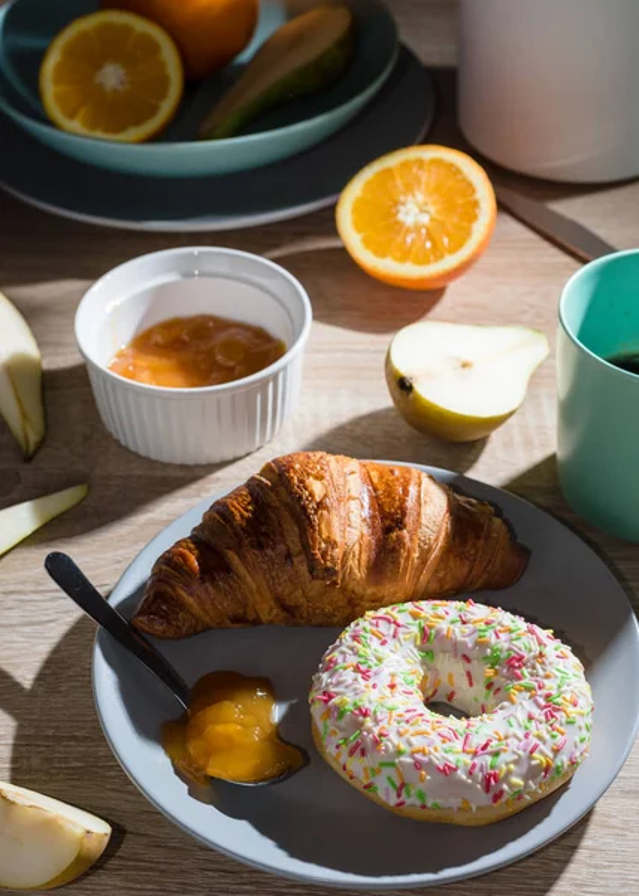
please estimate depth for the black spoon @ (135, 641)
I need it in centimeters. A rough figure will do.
It's about 62 centimeters away.
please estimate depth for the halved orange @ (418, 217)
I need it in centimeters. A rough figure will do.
It's about 78 centimeters away.
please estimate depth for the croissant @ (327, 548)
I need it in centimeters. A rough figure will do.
It's about 63 centimeters away.
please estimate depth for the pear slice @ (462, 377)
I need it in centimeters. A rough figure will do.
It's about 72 centimeters away.
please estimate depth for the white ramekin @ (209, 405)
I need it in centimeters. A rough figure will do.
It's about 70 centimeters away.
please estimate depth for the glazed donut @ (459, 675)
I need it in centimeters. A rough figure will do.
It's about 61 centimeters away.
